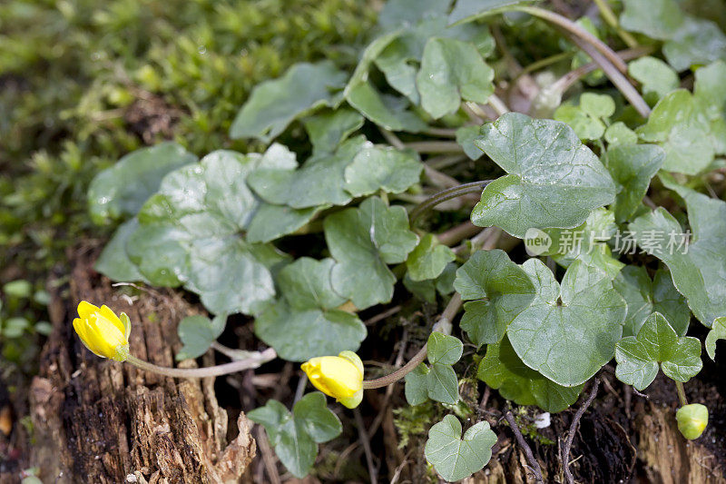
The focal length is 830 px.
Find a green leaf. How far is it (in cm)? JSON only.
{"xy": [208, 232], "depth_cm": 24.7}
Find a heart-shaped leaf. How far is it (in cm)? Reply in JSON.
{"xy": [540, 176], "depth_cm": 20.4}
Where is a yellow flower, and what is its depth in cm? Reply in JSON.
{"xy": [338, 377], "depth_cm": 19.3}
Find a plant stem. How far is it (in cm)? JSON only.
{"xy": [208, 370], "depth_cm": 22.4}
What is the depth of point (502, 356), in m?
0.205
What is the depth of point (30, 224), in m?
0.298
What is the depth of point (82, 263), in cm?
26.7
